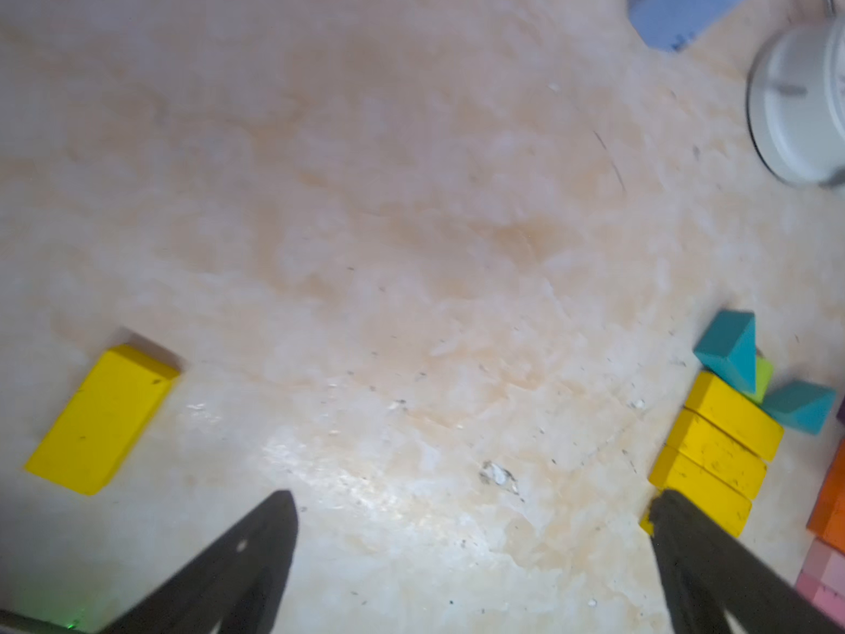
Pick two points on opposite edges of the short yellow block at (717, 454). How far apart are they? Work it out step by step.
True size ~ 3.0 cm
Opposite edges: (707, 471), (729, 437)
Size in the image = sqrt((729 - 707)**2 + (471 - 437)**2) = 40 px
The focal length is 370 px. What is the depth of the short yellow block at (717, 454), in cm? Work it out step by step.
Depth = focal length * true size / size in the image = 370 * 3.0 / 40 = 27.8 cm
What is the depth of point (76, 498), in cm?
18.5
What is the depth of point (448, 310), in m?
0.234
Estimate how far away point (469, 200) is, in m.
0.235
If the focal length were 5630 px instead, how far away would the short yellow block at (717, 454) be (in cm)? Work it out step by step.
Depth = focal length * true size / size in the image = 5630 * 3.0 / 40 = 422.2 cm
